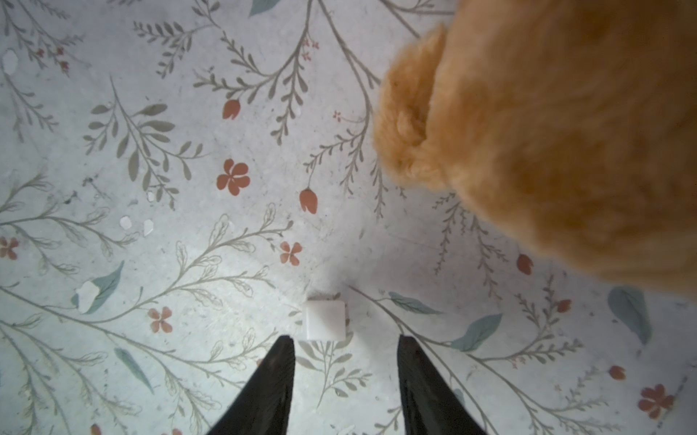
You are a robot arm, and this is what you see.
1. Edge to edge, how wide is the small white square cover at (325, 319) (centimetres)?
2.1 cm
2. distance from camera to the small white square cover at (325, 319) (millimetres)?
123 mm
